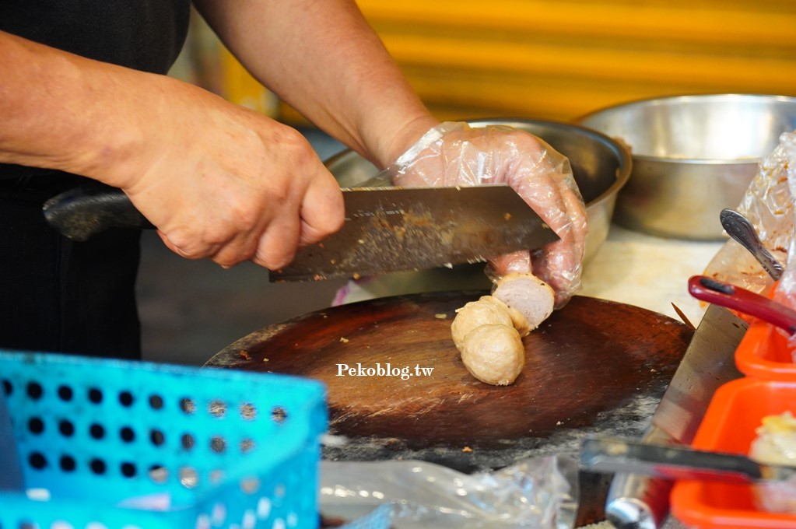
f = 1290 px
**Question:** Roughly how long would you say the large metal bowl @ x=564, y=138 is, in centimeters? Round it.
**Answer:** Estimated 22cm.

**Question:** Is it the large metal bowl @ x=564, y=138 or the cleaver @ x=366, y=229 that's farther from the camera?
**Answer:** I'd go with the large metal bowl.

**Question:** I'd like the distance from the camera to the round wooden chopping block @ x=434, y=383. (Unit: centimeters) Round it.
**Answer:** The round wooden chopping block @ x=434, y=383 sits about 77cm away.

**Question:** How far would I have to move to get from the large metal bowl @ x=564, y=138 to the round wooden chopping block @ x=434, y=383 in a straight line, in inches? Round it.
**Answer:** It's about 11in.

